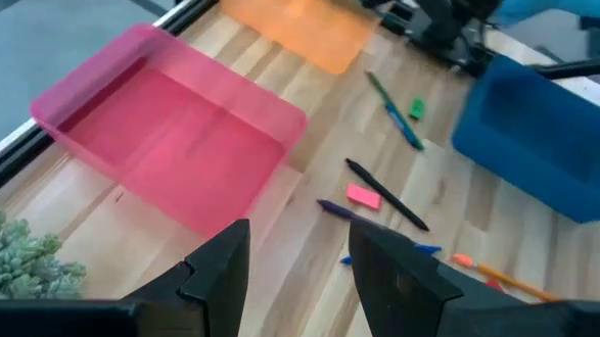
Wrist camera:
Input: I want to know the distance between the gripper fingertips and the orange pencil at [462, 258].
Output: 40.7cm
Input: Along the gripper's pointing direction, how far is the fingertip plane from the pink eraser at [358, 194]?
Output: 31.5cm
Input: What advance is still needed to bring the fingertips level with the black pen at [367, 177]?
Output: 33.8cm
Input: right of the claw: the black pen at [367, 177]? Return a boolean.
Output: true
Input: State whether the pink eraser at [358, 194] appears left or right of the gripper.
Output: right
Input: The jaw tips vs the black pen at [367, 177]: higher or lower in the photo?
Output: lower
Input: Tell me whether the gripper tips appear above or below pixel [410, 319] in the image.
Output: above
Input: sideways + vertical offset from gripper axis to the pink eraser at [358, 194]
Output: 10.0cm right / 11.6cm down
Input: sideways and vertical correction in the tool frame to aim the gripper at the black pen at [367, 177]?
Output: 11.7cm right / 10.0cm down
